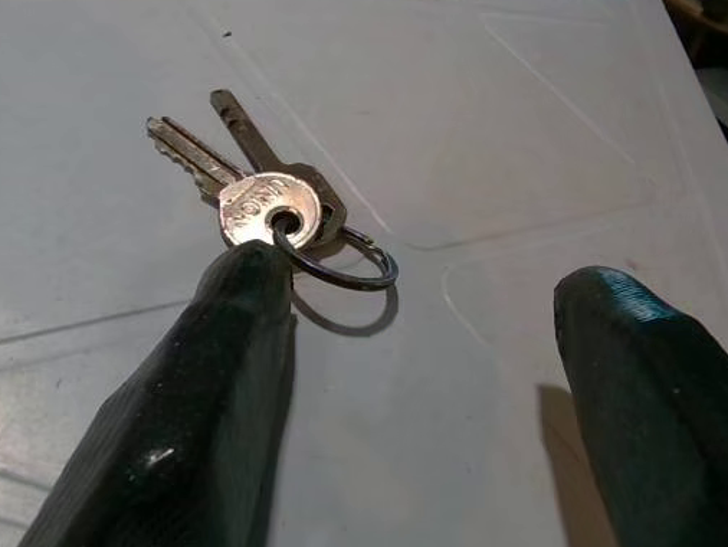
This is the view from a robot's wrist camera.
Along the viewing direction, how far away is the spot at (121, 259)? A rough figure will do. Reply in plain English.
Roughly 0.11 m.

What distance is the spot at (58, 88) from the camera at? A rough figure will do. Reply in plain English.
Roughly 0.13 m from the viewpoint.

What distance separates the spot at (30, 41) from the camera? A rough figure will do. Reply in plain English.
Roughly 0.13 m.

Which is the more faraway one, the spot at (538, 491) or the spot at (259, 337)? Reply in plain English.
I'd go with the spot at (538, 491).

